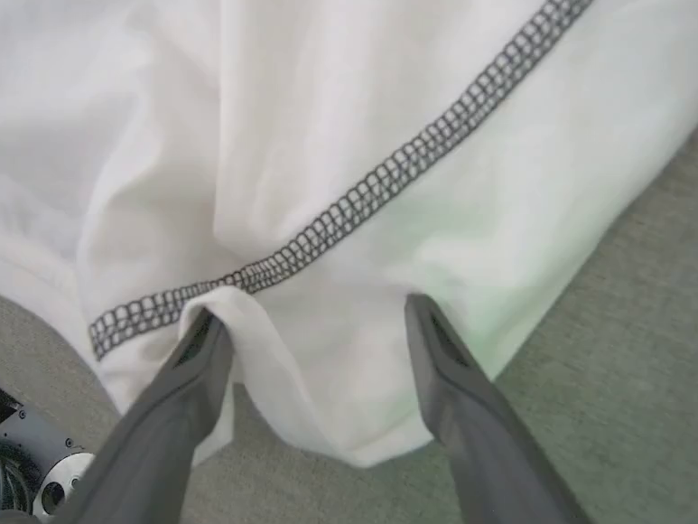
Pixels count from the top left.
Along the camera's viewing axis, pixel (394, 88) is 10.0 centimetres out.
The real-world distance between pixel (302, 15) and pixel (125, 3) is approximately 5.9 centimetres.
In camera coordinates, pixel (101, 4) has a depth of 12.4 centimetres.
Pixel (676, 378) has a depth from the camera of 9.2 centimetres.
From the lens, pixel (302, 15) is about 10.4 centimetres away.
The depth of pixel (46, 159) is 12.8 centimetres.
